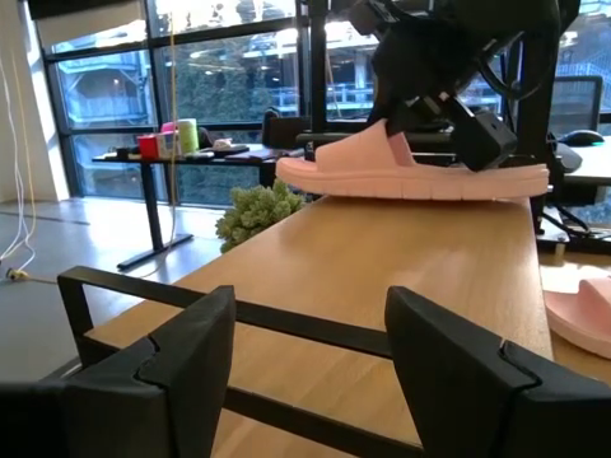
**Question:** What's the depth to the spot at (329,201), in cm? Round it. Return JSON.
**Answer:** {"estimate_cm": 43}

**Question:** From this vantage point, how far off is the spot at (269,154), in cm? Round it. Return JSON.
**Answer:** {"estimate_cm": 214}

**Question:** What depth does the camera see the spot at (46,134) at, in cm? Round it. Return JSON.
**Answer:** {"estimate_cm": 442}

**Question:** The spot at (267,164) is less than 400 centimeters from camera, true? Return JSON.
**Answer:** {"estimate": true}

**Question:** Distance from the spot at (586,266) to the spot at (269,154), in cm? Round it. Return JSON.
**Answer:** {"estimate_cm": 170}

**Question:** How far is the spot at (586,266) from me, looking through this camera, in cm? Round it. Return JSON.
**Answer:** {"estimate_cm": 62}

